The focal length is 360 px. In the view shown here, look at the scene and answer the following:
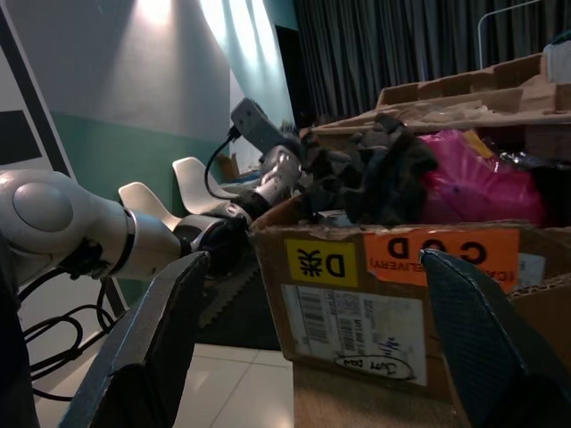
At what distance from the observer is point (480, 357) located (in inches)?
3.04

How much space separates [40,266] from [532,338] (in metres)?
0.34

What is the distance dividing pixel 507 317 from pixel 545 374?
1.3 cm

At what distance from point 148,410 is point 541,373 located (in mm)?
73

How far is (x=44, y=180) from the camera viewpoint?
0.29m

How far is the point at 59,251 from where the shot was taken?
0.29m

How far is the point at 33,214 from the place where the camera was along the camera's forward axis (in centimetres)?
27.3

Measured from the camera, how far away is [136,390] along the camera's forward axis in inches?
2.65

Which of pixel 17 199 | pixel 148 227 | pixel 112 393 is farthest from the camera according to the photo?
pixel 148 227

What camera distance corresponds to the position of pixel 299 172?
1.703 ft

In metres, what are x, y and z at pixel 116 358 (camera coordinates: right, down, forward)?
(-0.031, 0.028, 0.066)

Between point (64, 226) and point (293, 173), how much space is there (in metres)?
0.30

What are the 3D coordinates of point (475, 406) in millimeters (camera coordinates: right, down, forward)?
(41, 43, 77)

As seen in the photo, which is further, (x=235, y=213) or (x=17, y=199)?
(x=235, y=213)

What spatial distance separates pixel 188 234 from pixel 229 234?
0.163 feet

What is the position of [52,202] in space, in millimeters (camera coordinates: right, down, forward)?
(-183, -3, 283)

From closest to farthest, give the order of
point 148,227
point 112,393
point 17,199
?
point 112,393 < point 17,199 < point 148,227

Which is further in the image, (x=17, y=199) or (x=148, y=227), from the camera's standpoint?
(x=148, y=227)

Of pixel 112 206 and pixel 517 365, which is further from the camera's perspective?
pixel 112 206

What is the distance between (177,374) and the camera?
8.0 centimetres

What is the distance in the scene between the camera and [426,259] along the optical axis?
0.11 m

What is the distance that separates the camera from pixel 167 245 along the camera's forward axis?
0.40m

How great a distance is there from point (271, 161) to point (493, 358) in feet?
1.53
